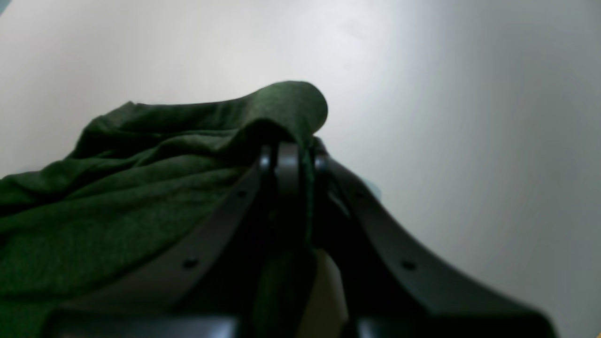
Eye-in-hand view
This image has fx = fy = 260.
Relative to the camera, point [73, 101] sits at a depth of 18.9 cm.
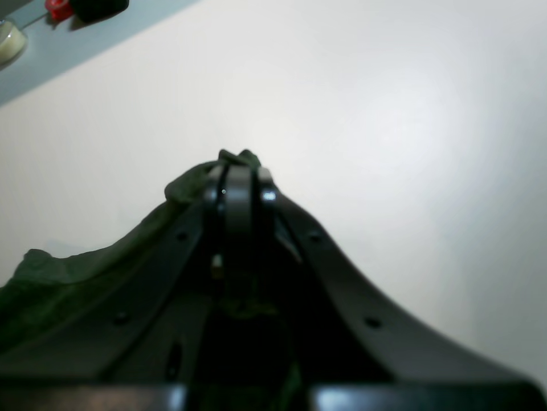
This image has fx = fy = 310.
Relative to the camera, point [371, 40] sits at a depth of 28.2 cm.
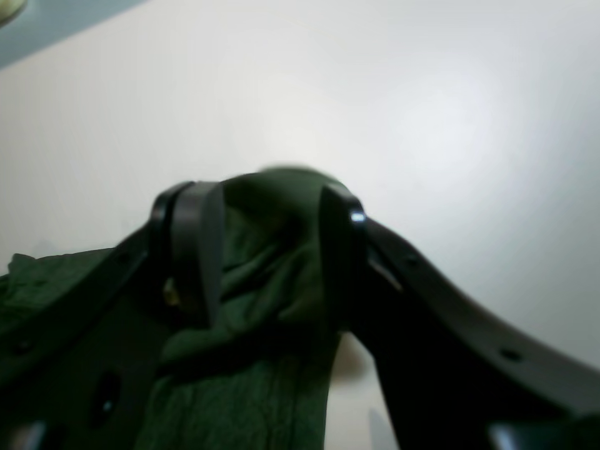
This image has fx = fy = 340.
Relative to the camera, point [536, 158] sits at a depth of 21.2 cm.
